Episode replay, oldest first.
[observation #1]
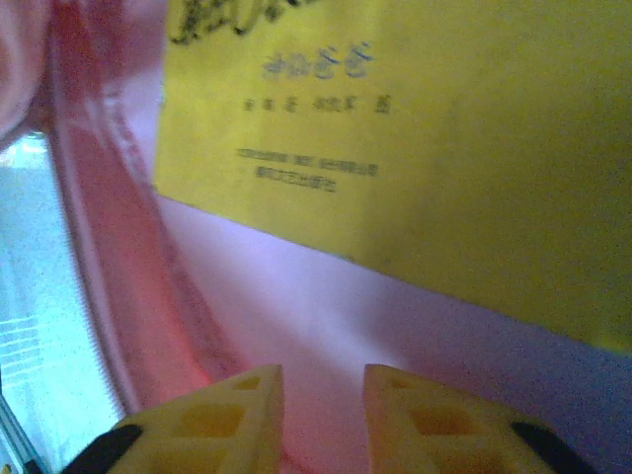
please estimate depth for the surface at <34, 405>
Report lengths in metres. 0.454
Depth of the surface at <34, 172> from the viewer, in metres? 0.377
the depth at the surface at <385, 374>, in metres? 0.082
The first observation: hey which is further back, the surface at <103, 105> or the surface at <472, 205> surface at <103, 105>
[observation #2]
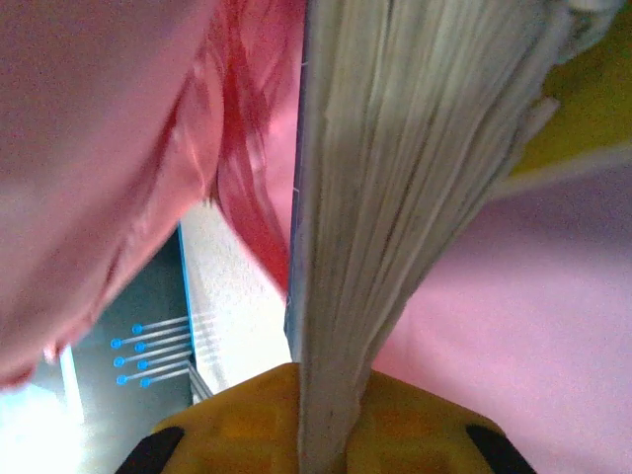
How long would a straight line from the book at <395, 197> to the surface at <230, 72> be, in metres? 0.233
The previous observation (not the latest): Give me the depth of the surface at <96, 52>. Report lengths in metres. 0.157
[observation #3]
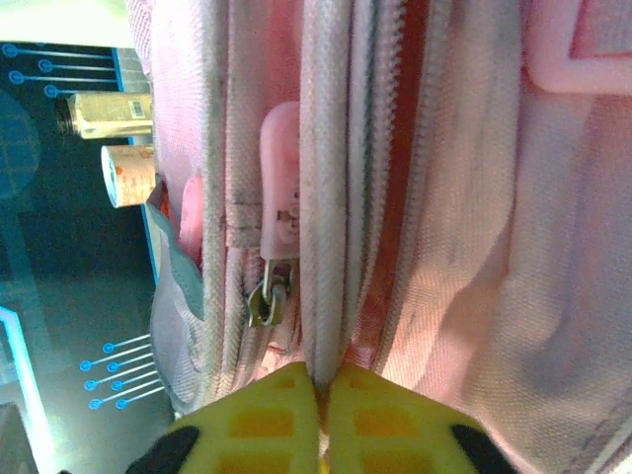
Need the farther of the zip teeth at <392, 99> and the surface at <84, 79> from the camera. surface at <84, 79>
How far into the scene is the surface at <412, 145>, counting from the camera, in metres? 0.075
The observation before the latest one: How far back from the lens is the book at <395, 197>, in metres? 0.060
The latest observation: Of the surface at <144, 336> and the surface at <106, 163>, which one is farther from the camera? surface at <144, 336>
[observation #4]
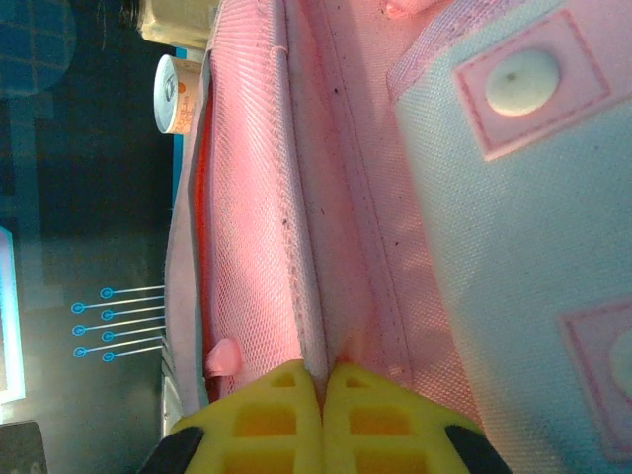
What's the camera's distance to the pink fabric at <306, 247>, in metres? 0.098
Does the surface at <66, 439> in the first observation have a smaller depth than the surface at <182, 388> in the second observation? Yes
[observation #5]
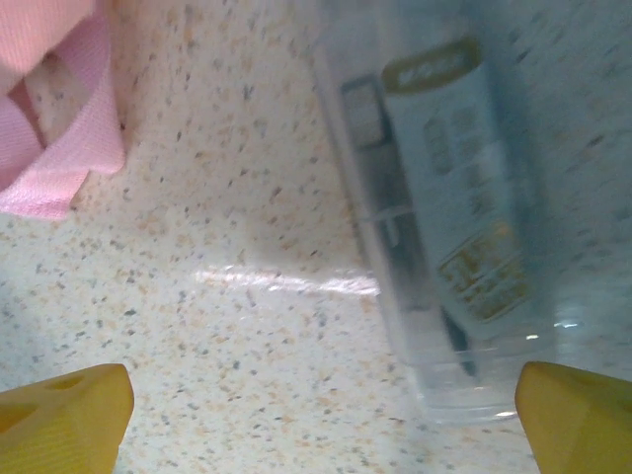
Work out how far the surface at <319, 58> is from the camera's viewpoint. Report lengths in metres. 0.110
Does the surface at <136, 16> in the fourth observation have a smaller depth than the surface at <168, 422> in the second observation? No
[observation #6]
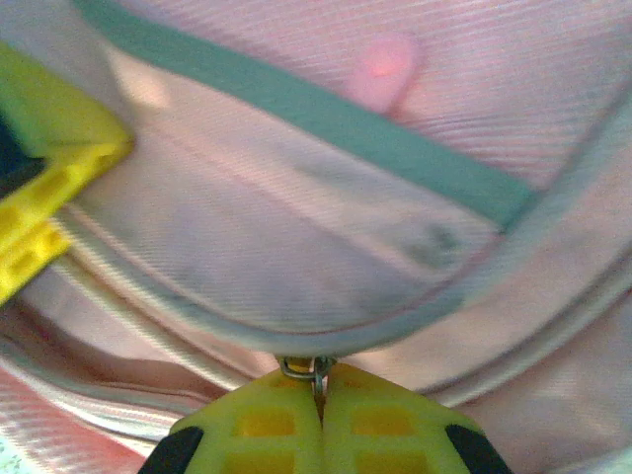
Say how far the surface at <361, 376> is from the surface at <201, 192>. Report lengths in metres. 0.055
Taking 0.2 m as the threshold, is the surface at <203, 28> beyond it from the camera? No
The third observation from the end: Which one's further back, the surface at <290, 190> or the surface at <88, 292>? surface at <88, 292>
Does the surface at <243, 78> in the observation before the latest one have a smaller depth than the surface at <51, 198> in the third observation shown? Yes
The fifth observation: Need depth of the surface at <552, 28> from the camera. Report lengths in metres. 0.094
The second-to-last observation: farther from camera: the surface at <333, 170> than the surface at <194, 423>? No
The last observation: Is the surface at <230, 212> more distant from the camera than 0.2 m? No
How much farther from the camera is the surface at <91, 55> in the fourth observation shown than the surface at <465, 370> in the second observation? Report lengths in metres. 0.347
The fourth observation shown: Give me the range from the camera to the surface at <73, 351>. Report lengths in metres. 0.585
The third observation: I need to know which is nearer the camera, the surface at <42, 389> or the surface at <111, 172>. surface at <111, 172>
